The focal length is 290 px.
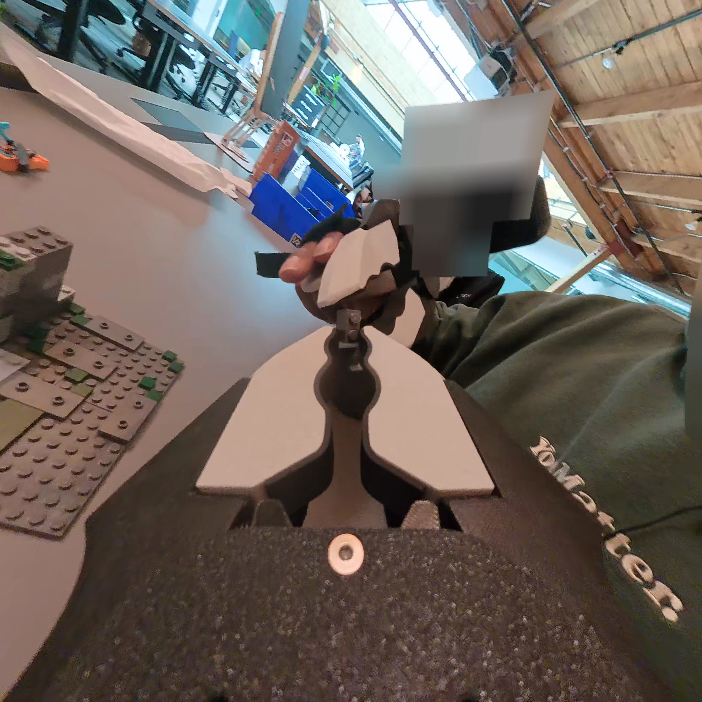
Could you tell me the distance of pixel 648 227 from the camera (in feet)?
15.01

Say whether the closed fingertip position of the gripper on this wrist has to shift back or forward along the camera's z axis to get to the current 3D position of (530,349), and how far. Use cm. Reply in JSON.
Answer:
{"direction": "forward", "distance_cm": 16.7}

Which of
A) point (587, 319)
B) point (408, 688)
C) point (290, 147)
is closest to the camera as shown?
point (408, 688)

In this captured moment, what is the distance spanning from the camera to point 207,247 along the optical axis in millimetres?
389

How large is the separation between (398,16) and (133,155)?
6.62 meters

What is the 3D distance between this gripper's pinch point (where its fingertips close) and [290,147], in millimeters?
1011

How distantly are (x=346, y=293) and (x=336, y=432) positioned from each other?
19.8 centimetres

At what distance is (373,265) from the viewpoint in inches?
6.59

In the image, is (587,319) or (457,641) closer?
(457,641)

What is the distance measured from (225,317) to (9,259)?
0.585ft

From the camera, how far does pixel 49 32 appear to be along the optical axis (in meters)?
2.29

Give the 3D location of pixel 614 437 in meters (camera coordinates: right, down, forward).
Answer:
(0.195, 0.064, 0.219)

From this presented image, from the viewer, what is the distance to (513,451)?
0.237 ft

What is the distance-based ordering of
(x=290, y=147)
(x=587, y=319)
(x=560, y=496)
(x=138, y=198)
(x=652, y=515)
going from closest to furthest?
(x=560, y=496) < (x=652, y=515) < (x=587, y=319) < (x=138, y=198) < (x=290, y=147)

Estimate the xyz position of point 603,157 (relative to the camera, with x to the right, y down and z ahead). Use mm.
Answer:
(3628, -2788, 4233)

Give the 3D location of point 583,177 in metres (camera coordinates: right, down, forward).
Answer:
(3.468, -2.580, 4.389)

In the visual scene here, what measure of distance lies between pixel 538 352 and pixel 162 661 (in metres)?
0.35

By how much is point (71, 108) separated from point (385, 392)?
1.749 ft

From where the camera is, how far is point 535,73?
3.91m

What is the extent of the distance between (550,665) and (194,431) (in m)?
0.08

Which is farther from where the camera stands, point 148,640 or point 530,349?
point 530,349

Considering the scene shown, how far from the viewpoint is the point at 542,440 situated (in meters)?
0.25

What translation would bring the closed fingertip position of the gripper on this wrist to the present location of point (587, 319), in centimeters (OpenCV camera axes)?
(24.5, -2.4, 16.0)

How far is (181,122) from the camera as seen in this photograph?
0.85 metres

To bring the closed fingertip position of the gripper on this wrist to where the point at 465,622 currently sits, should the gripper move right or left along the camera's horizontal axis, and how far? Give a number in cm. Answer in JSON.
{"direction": "right", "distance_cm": 1.8}

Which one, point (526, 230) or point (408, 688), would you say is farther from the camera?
point (526, 230)

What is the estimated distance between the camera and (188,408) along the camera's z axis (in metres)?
0.22
